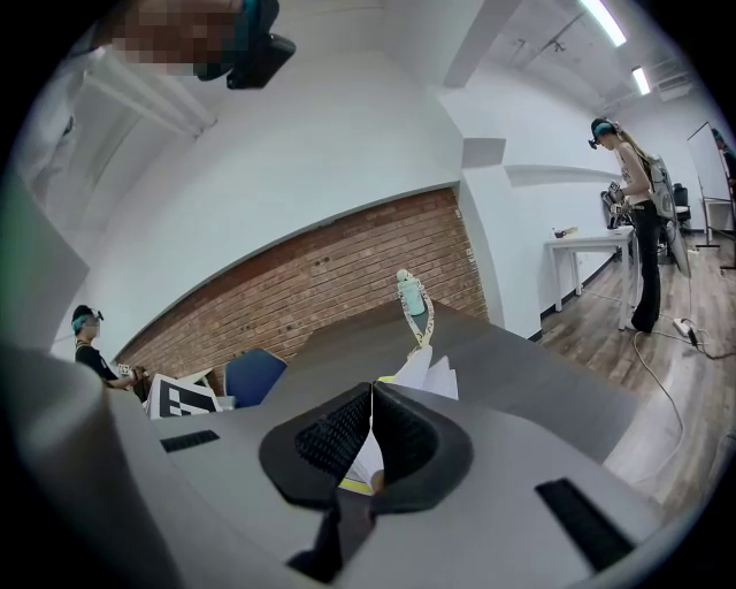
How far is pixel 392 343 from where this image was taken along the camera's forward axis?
65.3 centimetres

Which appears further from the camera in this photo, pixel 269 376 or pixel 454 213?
pixel 454 213

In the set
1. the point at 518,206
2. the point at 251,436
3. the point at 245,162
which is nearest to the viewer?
the point at 251,436

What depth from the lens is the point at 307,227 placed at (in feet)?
3.56

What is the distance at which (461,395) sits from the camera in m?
0.30

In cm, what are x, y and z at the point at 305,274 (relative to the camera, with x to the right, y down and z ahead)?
(-47.5, -15.5, 123.8)

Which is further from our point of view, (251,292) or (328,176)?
(251,292)

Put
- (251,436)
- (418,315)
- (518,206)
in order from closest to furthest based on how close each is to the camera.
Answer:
(251,436) → (418,315) → (518,206)

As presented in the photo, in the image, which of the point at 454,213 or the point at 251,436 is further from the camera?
the point at 454,213

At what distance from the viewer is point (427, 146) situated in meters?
1.02

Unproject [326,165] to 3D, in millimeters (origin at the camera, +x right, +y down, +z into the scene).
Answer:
(-295, -886, 1002)

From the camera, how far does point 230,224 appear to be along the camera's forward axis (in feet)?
3.32

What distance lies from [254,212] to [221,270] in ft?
1.67

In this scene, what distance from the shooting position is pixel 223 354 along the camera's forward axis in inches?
50.20

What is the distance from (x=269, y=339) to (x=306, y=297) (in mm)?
489

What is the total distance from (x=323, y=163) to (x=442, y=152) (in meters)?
0.88

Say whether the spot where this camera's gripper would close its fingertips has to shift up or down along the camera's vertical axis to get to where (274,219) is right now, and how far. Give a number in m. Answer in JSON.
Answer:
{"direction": "up", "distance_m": 0.567}

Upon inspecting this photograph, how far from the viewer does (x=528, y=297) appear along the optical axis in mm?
1157

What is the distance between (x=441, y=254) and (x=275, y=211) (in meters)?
1.25

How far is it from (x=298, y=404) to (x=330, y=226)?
1.13 m

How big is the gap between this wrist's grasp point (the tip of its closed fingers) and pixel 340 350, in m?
0.69

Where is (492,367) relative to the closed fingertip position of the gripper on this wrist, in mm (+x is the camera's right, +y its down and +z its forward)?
(287, 111, 223)

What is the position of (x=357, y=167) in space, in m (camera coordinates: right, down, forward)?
(-0.083, -0.866, 1.019)

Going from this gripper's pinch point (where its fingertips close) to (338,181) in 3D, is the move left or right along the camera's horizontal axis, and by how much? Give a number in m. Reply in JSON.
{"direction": "left", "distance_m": 0.197}

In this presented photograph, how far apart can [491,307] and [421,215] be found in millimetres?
954

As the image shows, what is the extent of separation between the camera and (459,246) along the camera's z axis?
1.28 metres

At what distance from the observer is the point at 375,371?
51.2cm
